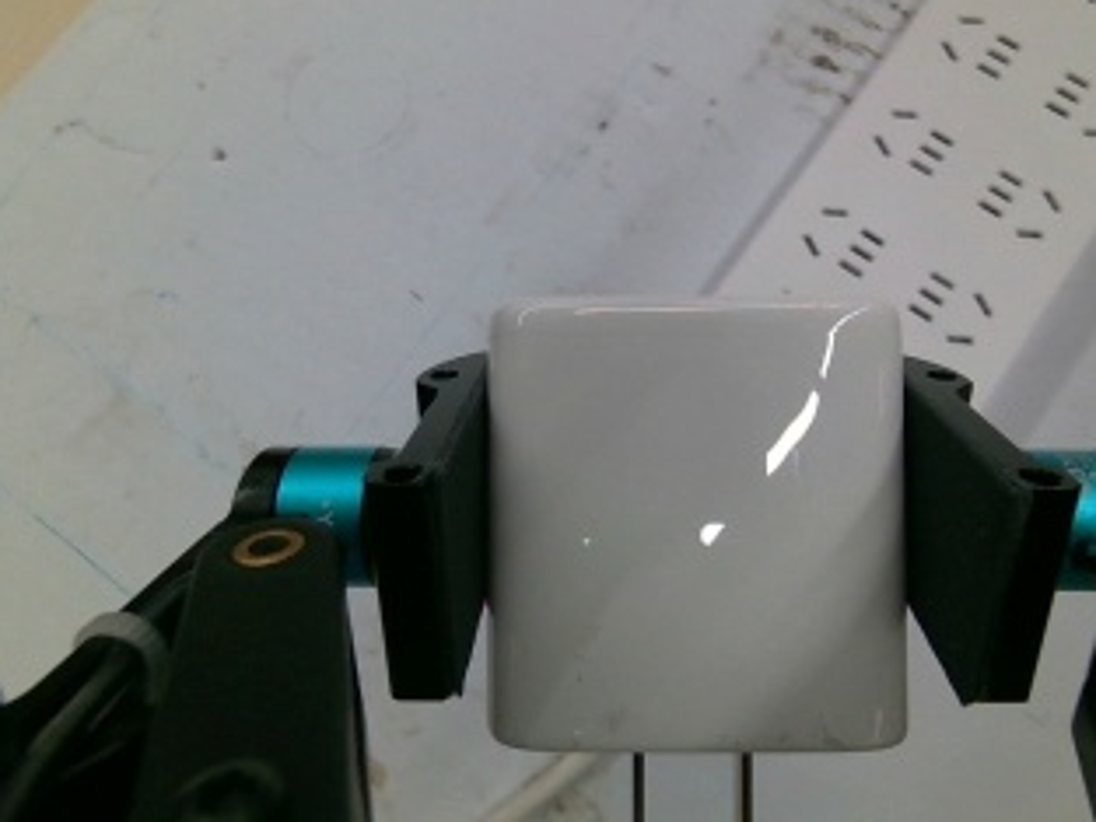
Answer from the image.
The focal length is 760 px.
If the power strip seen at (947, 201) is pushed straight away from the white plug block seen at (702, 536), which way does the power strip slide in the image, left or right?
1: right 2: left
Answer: 1
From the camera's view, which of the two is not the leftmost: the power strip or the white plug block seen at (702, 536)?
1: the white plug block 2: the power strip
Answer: 2
